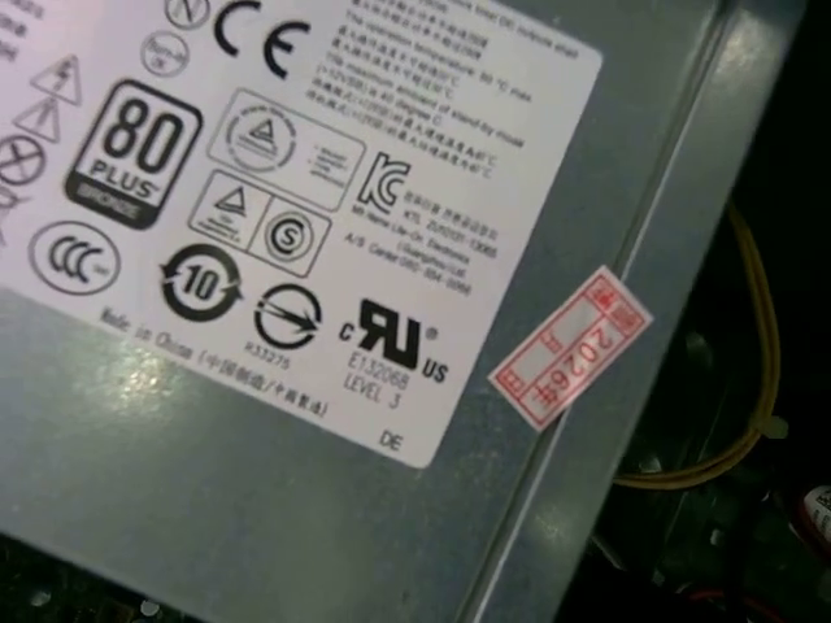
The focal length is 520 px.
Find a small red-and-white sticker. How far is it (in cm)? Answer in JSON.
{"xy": [571, 348], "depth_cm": 4.7}
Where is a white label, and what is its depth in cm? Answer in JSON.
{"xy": [300, 195], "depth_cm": 4.7}
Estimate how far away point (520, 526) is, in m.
0.046
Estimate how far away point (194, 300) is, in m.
0.046
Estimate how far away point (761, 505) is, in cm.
13.5
